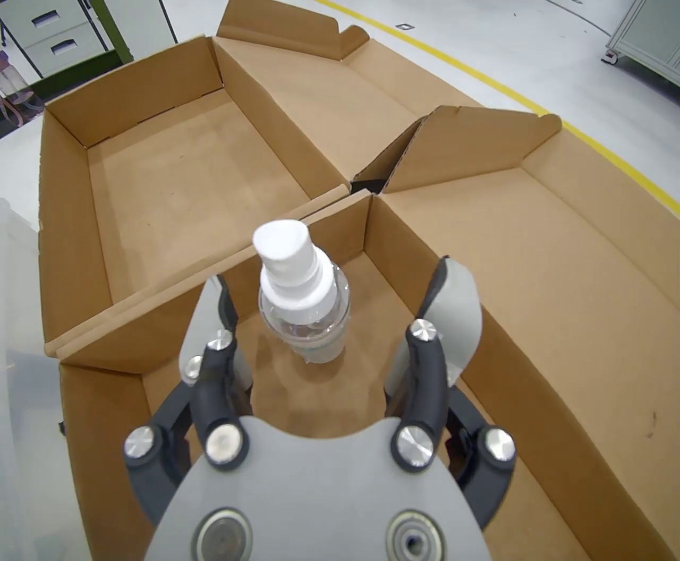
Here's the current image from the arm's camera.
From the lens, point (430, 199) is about 0.177 metres away.
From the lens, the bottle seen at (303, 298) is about 0.086 metres away.
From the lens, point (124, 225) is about 0.256 metres away.
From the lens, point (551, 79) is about 1.445 metres away.
